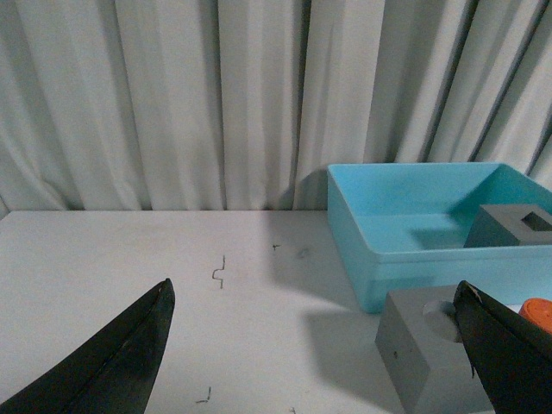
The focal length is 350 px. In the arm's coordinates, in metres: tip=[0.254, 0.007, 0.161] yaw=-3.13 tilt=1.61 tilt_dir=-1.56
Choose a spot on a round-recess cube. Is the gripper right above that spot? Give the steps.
Round-recess cube: at (431, 357)
Spot straight below the gripper: below the image
Gap right in the image: about 0.125 m
Gap up in the image: about 0.111 m
Image right, in the arm's axes = (cos(yaw), sin(yaw)) = (cos(-3.13), sin(-3.13)) = (-1.000, -0.012)
Image up, in the arm's axes = (-sin(yaw), cos(yaw)) = (0.012, -1.000)
Move = gap right * image right + gap up * image up = 0.125 * (-1.000, -0.012) + 0.111 * (0.012, -1.000) = (-0.124, -0.113) m
New position = tip + move = (0.254, 0.007) + (-0.124, -0.113) = (0.130, -0.106) m
Length of the move = sqrt((-0.124)^2 + (-0.113)^2) = 0.168 m
Lined up (within 0.02 m)? 0.168 >= 0.02, so no
